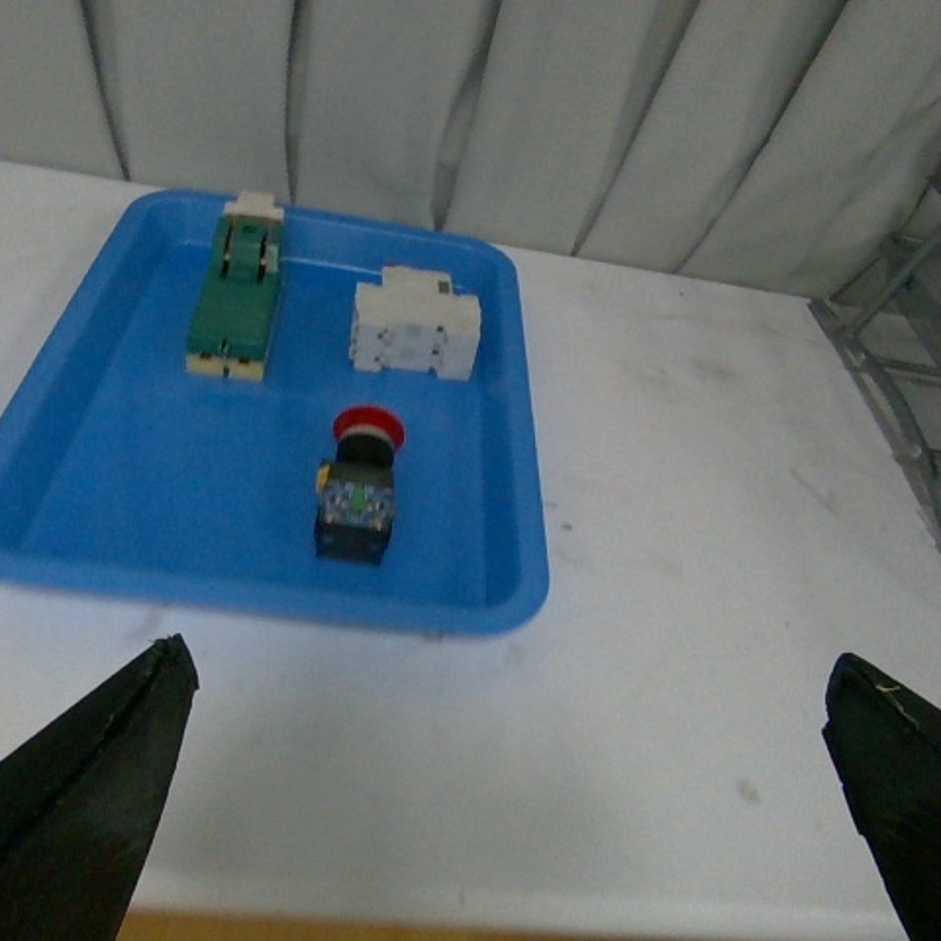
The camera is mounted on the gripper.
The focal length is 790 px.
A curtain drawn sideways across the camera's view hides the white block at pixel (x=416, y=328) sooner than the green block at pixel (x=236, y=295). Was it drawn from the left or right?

right

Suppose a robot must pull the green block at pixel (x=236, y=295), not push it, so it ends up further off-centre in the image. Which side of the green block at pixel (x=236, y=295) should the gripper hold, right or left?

left

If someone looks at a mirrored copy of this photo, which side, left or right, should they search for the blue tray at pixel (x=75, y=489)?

right

